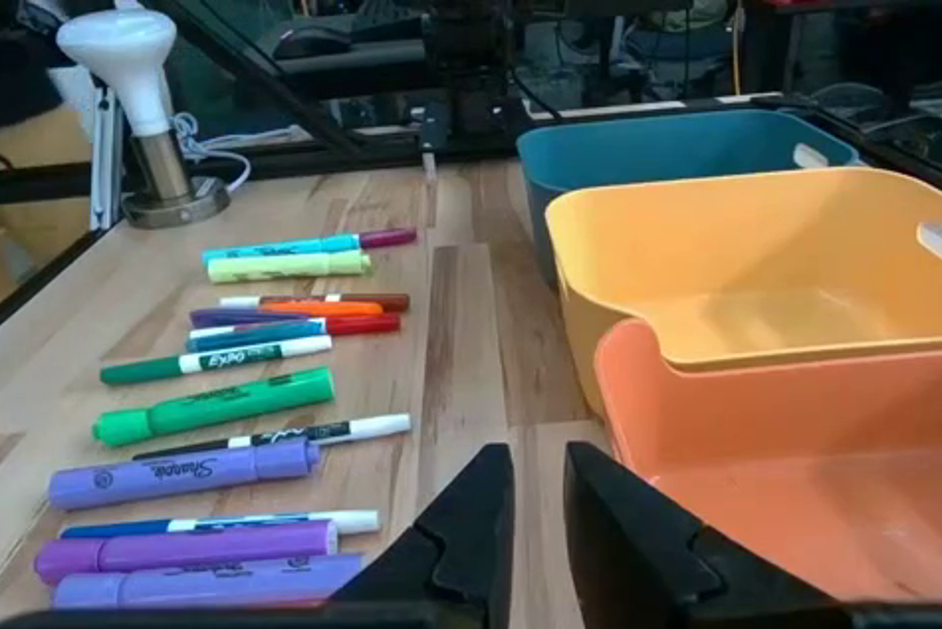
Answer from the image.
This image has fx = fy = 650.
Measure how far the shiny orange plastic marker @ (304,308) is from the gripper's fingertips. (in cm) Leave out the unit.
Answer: 34.0
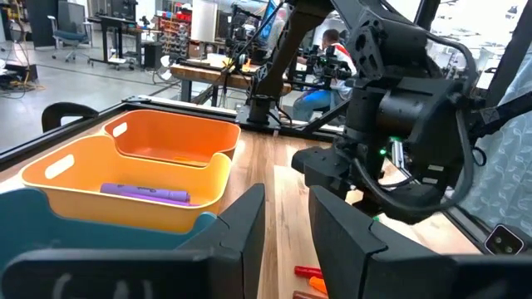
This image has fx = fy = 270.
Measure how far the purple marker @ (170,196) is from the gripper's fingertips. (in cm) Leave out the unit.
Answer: 29.8
